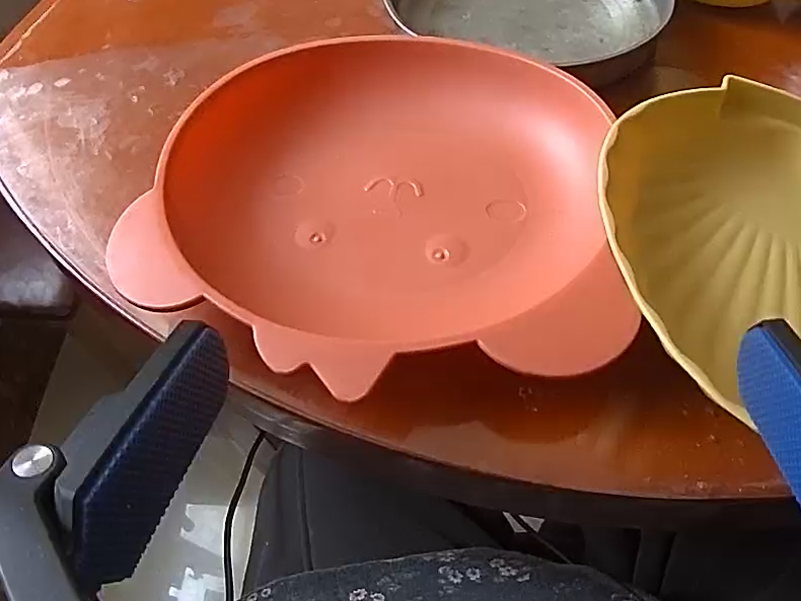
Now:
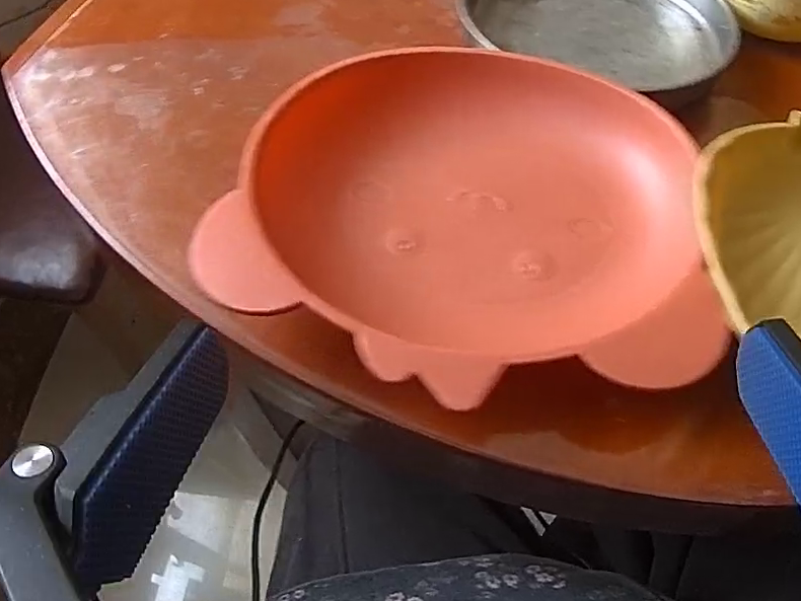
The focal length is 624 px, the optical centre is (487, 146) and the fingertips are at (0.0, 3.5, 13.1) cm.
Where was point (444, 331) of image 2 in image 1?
[350, 323]
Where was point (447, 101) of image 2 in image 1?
[363, 91]
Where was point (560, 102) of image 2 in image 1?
[476, 83]
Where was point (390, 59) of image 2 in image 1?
[306, 52]
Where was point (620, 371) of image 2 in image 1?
[518, 357]
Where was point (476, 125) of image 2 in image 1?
[391, 112]
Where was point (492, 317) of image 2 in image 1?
[399, 307]
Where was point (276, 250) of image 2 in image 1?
[179, 247]
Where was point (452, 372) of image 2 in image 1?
[342, 361]
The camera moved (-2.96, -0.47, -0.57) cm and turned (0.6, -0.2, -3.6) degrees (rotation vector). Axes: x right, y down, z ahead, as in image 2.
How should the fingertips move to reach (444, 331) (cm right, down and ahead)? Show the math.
Match in image 1: (350, 323)
Lens distortion: small
Corrected for the turn = (350, 323) rotated by (-0.6, 0.2, 3.6) degrees = (341, 321)
Shift in x = 341 − 444 = -103 px
Pixels from centre = 341 − 487 = -146 px
Depth = (focal length × move right − pixels from centre × move ahead) / shift = (624 × (-2.96) − (-146) × (-0.57)) / (-103) = (-1847.04 − 83.22) / (-103) = -1930.26 / (-103) = 18.7 cm
Right of the camera ≈ -1.3 cm
Down from the camera ≈ 5.8 cm
From the fingertips = (right, down, depth) − fingertips = (-1.3, 5.8, 18.7) − (0.0, 3.5, 13.1) = (-1.3, 2.3, 5.6) cm
Would closing now pinch that exact spot? no
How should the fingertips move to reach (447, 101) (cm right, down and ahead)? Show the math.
Match in image 1: (363, 91)
Lens distortion: small
Corrected for the turn = (363, 91) rotated by (-0.6, 0.2, 3.6) degrees = (369, 90)
Shift in x = 369 − 447 = -78 px
Pixels from centre = 369 − 487 = -118 px
Depth = (focal length × move right − pixels from centre × move ahead) / shift = (624 × (-2.96) − (-118) × (-0.57)) / (-78) = (-1847.04 − 67.26) / (-78) = -1914.3 / (-78) = 24.5 cm
Right of the camera = (x − centre x) × depth / focal length = (447 − 487) × 24.5 / 624 = -1.6 cm
Down from the camera = (y − centre y) × depth / focal length = (101 − 146) × 24.5 / 624 = -1.8 cm
From the fingertips = (right, down, depth) − fingertips = (-1.6, -1.8, 24.5) − (0.0, 3.5, 13.1) = (-1.6, -5.3, 11.4) cm
Would closing now pinch that exact spot? no
